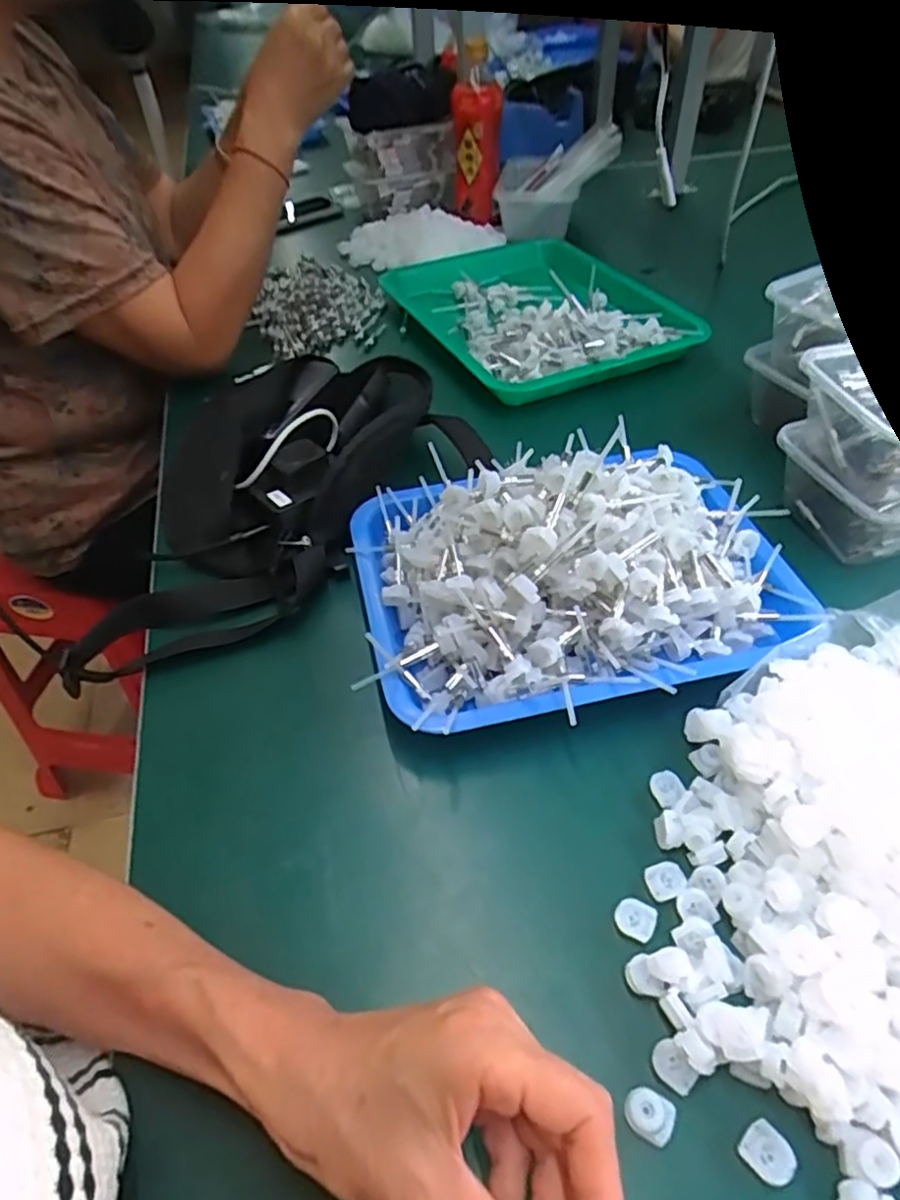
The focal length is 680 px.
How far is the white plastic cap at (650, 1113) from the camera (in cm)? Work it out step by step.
Endpoints: (624, 1101), (674, 1131)
Actual size ≈ 2.4 cm
Size in pixels = √((674 - 624)² + (1131 - 1101)²) = 58 px
Depth = focal length · actual size / size in pixels = 680 · 2.4 / 58 = 28.1 cm
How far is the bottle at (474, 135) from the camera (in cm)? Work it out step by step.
Endpoints: (477, 67), (476, 225)
Actual size ≈ 21.0 cm
Size in pixels = √((477 - 476)² + (225 - 67)²) = 158 px
Depth = focal length · actual size / size in pixels = 680 · 21.0 / 158 = 90.4 cm
